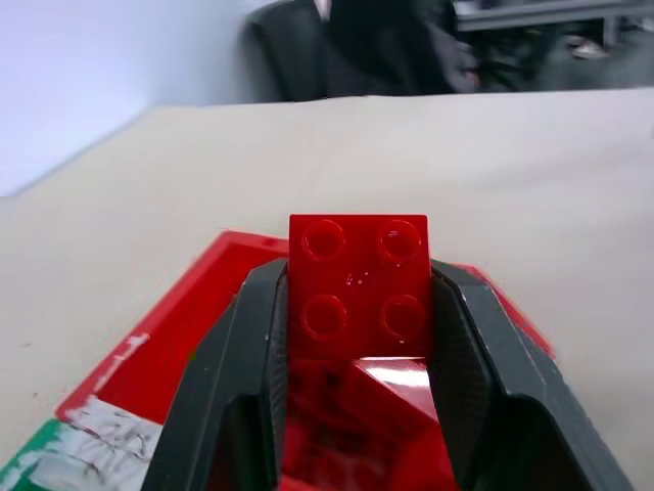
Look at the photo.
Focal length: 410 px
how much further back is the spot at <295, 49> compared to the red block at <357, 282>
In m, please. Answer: 0.864m.
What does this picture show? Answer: A gripper is holding a red toy brick above a red container on a light-coloured table.
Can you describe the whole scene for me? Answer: A dark two-fingered gripper holds a red toy brick with four studs facing the camera. Below it, a red container with more red pieces inside sits on a pale tabletop, and something green and white is at the lower left. The background is blurry, with dark shapes beyond the table's edge.
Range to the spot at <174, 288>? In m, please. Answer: 0.230m.
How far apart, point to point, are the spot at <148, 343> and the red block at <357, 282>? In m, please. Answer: 0.154m.
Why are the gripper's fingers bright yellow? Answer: They aren't yellow; they're dark grey or black.
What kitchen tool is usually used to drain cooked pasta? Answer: A colander.
